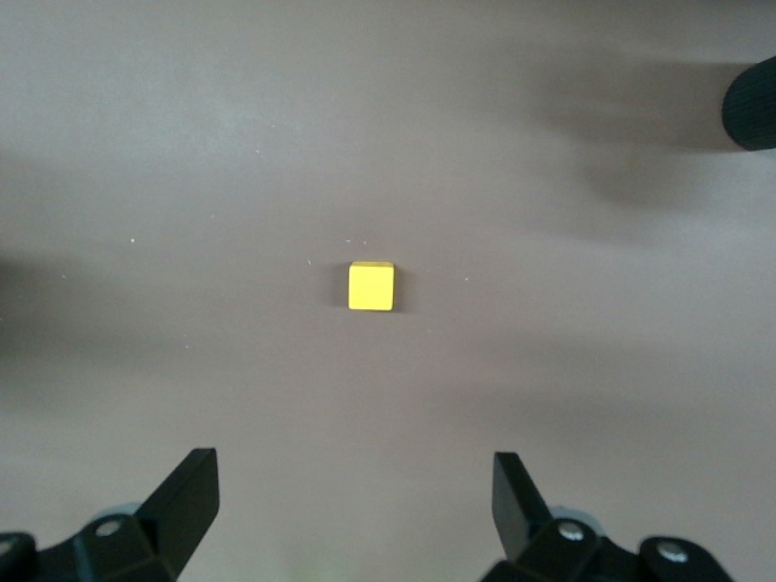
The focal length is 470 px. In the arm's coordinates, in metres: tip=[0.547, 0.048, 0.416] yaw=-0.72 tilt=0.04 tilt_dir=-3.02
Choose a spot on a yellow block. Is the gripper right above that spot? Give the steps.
Yellow block: at (370, 291)
Going straight down, the gripper lands at: (388, 296)
Gap right in the picture ≈ -0.020 m
Gap up in the picture ≈ 0.006 m
Picture right, in the arm's axes = (cos(yaw), sin(yaw)) = (cos(-0.72), sin(-0.72)) = (0.752, -0.659)
Picture up, in the arm's axes = (-sin(yaw), cos(yaw)) = (0.659, 0.752)
Move = gap right * picture right + gap up * picture up = -0.020 * (0.752, -0.659) + 0.006 * (0.659, 0.752) = (-0.011, 0.018) m
Target = tip + move = (0.547, 0.048) + (-0.011, 0.018) = (0.536, 0.066) m
Length of the move = sqrt((-0.011)^2 + 0.018^2) = 0.021 m
Lined up (within 0.02 m)? 0.021 >= 0.02, so no
